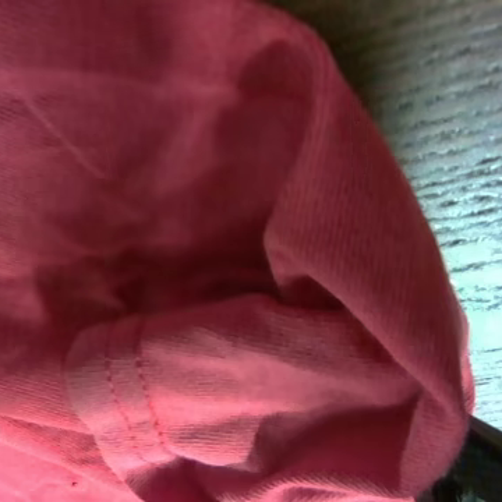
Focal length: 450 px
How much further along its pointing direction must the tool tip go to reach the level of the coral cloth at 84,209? 0.9 centimeters
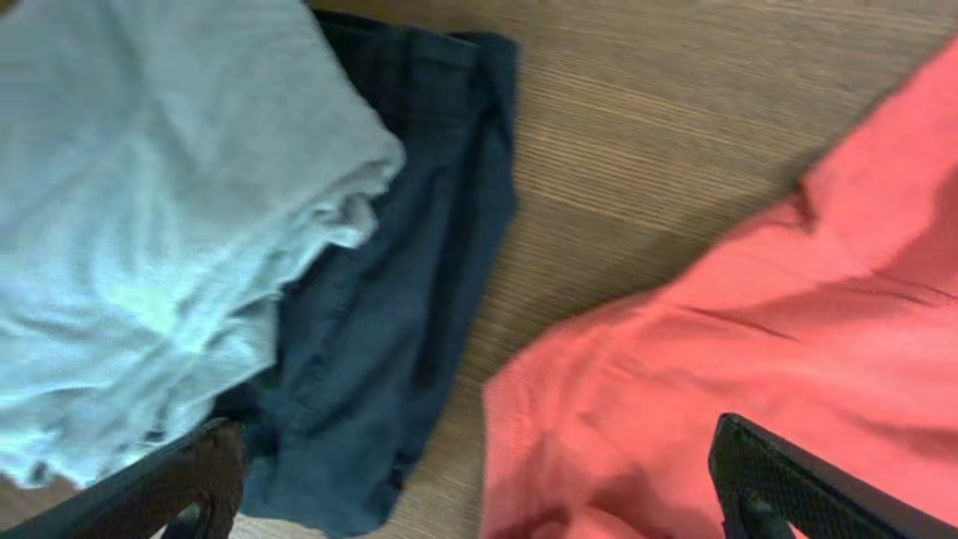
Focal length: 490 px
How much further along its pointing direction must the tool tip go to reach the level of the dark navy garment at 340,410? 8.8 centimeters
